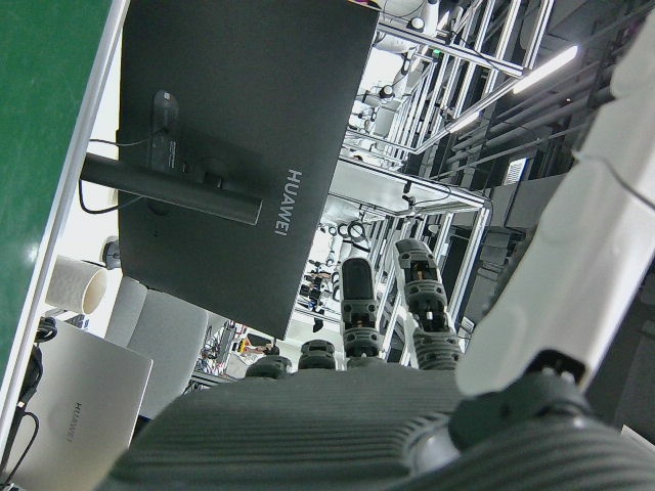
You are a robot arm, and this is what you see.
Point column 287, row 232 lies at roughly 26 inches from the camera.
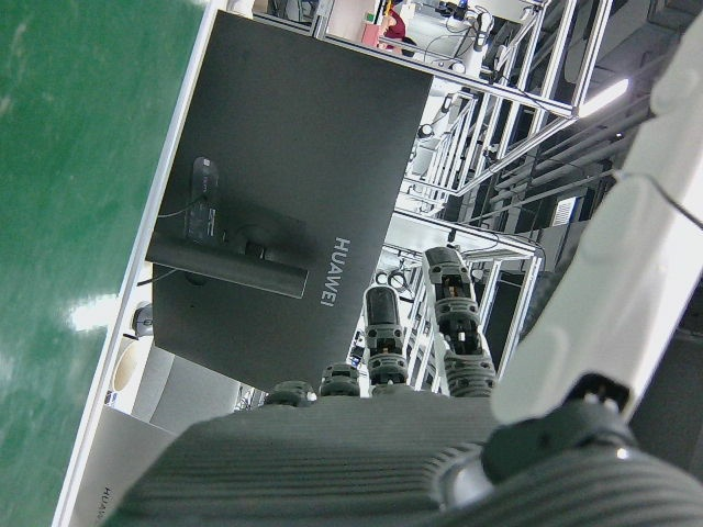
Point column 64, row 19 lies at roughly 5 inches from the camera.
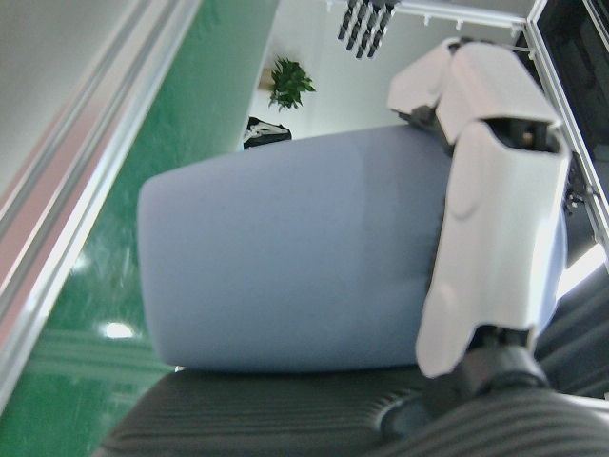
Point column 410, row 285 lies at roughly 4 inches from the camera.
